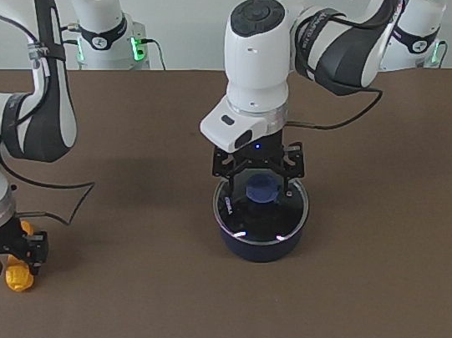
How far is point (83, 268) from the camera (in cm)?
93.6
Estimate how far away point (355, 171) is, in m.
1.072
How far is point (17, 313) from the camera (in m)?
0.883
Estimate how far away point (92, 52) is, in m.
1.335
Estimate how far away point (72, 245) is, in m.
0.963
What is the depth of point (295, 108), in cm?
117.5
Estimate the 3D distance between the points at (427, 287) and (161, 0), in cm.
137.8
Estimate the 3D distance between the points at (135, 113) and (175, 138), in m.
0.124
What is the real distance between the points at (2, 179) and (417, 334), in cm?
70.9
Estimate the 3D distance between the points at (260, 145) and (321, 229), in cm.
30.4
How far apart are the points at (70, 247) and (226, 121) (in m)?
0.446
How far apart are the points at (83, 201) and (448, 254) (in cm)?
71.0
